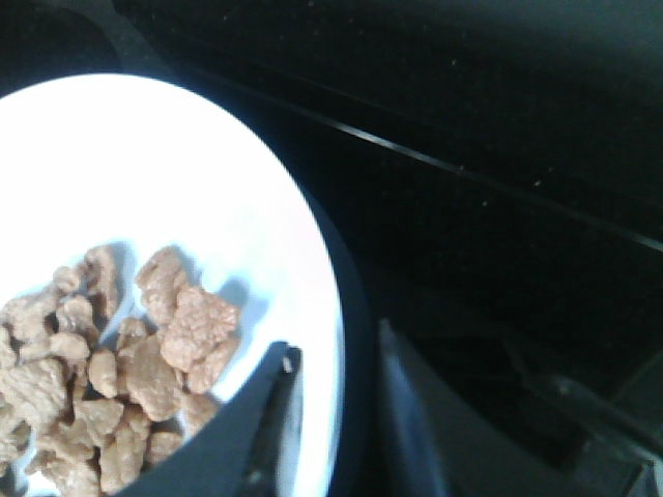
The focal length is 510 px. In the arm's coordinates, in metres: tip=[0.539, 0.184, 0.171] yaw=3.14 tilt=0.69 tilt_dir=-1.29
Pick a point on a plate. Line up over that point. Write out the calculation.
Plate: pixel (155, 177)
Where the gripper would land: (353, 377)
Gap right in the image ≈ -0.071 m
Gap up in the image ≈ 0.069 m
Image right, in the arm's axes = (cos(yaw), sin(yaw)) = (cos(3.14), sin(3.14)) = (-1.000, 0.002)
Image up, in the arm's axes = (-sin(yaw), cos(yaw)) = (-0.002, -1.000)
Move = gap right × image right + gap up × image up = -0.071 × (-1.000, 0.002) + 0.069 × (-0.002, -1.000) = (0.071, -0.069) m
Goal = tip + move = (0.539, 0.184) + (0.071, -0.069) = (0.610, 0.115) m
Length of the move = √(0.071² + (-0.069)²) = 0.099 m
Lined up already (within 0.02 m)? 0.099 ≥ 0.02, so no
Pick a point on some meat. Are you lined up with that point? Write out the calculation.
Meat: pixel (124, 383)
Where the gripper would land: (353, 377)
Gap right in the image ≈ -0.073 m
Gap up in the image ≈ 0.001 m
Image right, in the arm's axes = (cos(yaw), sin(yaw)) = (cos(3.14), sin(3.14)) = (-1.000, 0.002)
Image up, in the arm's axes = (-sin(yaw), cos(yaw)) = (-0.002, -1.000)
Move = gap right × image right + gap up × image up = -0.073 × (-1.000, 0.002) + 0.001 × (-0.002, -1.000) = (0.073, -0.001) m
Goal = tip + move = (0.539, 0.184) + (0.073, -0.001) = (0.612, 0.183) m
Length of the move = √(0.073² + (-0.001)²) = 0.073 m
Lined up (within 0.02 m)? 0.073 ≥ 0.02, so no
